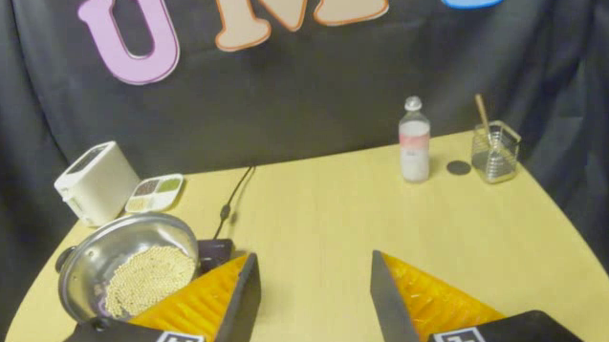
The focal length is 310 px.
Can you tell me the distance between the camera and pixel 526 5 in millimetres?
462

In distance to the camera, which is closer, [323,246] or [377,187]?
[323,246]

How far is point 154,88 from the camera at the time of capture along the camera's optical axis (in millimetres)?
637

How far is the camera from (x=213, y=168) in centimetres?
79.0

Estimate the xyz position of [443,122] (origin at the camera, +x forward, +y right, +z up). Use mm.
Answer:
(691, 344, 128)

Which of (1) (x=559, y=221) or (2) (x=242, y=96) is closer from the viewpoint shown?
(1) (x=559, y=221)

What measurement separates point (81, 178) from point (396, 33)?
77.0 cm

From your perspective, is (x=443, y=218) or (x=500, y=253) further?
(x=443, y=218)

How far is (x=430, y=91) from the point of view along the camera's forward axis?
24.99 inches

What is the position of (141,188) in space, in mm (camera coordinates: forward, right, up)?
(717, -425, -64)

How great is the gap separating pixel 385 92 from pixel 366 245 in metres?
0.381

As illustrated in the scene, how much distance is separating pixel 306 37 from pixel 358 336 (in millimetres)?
604

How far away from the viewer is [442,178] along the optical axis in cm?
59.5

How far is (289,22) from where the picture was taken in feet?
1.768

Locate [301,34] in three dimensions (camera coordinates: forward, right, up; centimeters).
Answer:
(55.7, -0.7, 30.9)

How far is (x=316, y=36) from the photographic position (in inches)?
22.02

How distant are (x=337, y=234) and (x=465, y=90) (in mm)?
478

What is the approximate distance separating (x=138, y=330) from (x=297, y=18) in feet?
1.999

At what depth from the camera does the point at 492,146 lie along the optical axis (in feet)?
1.666

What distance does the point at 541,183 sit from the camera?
75.3 cm

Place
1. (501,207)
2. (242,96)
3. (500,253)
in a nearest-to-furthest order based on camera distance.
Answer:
(500,253)
(501,207)
(242,96)

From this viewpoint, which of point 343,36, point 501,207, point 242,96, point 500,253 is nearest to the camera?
point 500,253

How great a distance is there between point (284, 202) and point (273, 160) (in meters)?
0.169
